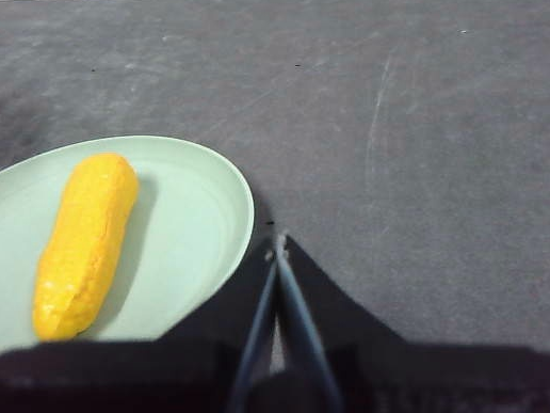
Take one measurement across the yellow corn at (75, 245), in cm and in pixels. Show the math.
True size ≈ 3.7 cm
Opposite edges: (50, 238), (118, 258)
Size in the image = sqrt((118 - 50)^2 + (258 - 238)^2) = 71 px
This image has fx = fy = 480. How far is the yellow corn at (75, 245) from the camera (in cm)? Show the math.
Distance = focal length * true size / size in the image = 480 * 3.7 / 71 = 25.0 cm
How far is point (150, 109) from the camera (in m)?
0.45
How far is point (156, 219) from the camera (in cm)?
31.7
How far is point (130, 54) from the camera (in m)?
0.57
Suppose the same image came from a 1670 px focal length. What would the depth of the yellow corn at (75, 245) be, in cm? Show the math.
Distance = focal length * true size / size in the image = 1670 * 3.7 / 71 = 87.0 cm
